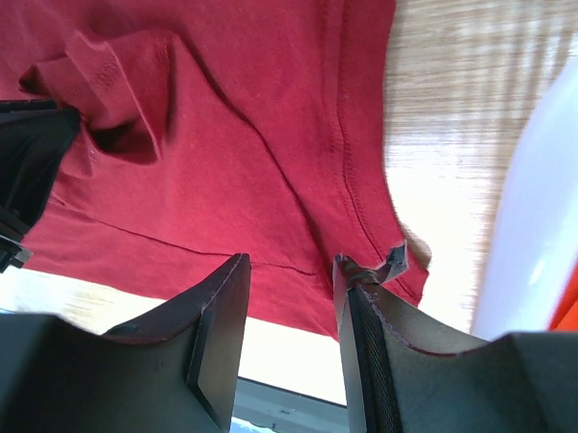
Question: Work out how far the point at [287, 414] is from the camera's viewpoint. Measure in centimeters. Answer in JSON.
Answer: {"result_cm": 42.4}

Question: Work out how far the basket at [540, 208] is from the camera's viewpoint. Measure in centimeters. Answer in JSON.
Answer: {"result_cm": 16.6}

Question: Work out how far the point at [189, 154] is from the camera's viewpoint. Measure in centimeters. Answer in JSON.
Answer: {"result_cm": 20.5}

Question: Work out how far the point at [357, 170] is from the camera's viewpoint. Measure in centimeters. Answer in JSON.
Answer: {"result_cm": 18.6}

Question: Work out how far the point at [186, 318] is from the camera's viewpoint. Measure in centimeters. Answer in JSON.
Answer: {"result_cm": 8.3}

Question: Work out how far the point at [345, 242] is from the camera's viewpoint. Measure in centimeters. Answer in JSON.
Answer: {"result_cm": 22.1}

